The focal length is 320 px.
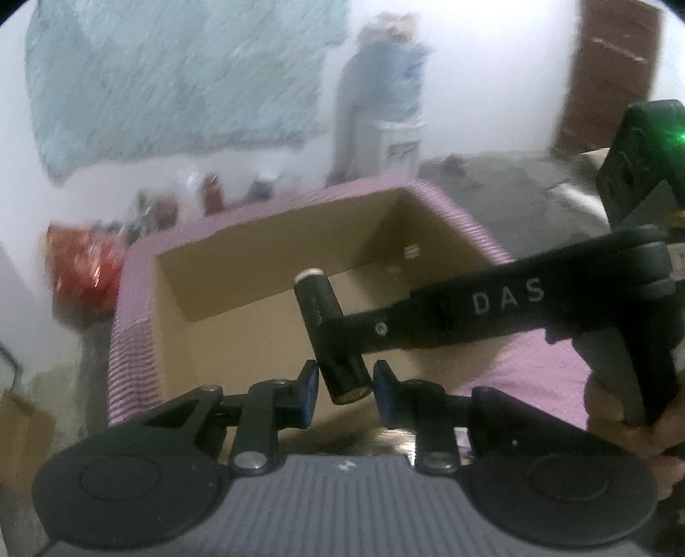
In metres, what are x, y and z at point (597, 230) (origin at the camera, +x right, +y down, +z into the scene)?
(0.555, -0.142, 0.535)

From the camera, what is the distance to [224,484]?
0.05m

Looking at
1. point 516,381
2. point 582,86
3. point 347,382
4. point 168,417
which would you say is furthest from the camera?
point 582,86

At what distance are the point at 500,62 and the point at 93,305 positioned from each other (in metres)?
2.44

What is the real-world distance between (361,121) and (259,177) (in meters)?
0.54

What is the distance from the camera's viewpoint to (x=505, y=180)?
178.2cm

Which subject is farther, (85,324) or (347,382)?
(85,324)

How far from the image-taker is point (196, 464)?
55mm

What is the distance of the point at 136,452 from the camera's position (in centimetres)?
5.5

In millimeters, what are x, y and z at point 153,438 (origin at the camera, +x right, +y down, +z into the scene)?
(-46, 35, 61)

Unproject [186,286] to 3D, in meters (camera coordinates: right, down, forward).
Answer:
(-0.176, -0.009, 0.328)

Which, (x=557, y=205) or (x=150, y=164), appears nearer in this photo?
(x=557, y=205)

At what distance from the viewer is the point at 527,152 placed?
7.221 feet

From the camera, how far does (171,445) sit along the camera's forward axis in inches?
2.38

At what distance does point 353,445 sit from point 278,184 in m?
1.41

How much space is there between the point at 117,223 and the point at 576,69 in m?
3.40

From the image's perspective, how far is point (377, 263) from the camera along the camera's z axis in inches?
17.16

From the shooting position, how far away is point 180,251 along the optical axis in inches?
11.79

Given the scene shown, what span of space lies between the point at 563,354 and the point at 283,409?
39.5 centimetres

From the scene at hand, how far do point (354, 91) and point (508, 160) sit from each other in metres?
1.40

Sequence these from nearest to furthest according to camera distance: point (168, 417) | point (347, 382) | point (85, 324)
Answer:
point (168, 417), point (347, 382), point (85, 324)

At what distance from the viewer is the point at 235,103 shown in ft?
3.54

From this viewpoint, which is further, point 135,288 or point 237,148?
point 237,148
